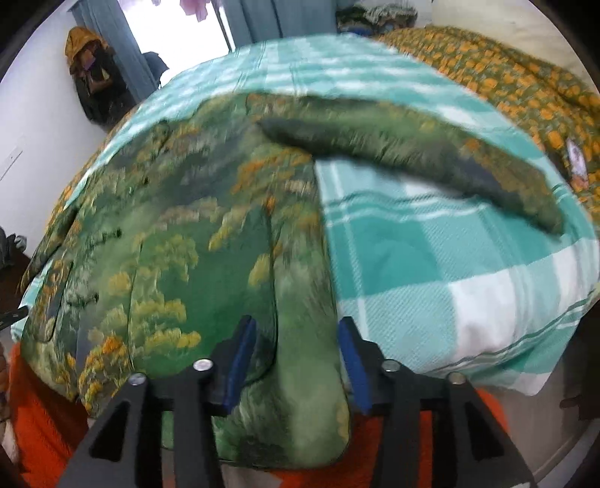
I want the one farther from the camera, the checked blanket located at x=468, y=262 or the spot at x=147, y=197.
spot at x=147, y=197
How far from the camera would you say the spot at x=302, y=100 is (inches)? Roughly is fine. Just the number.
12
Need the farther of the spot at x=156, y=302 and the spot at x=422, y=335 from the camera.
spot at x=156, y=302
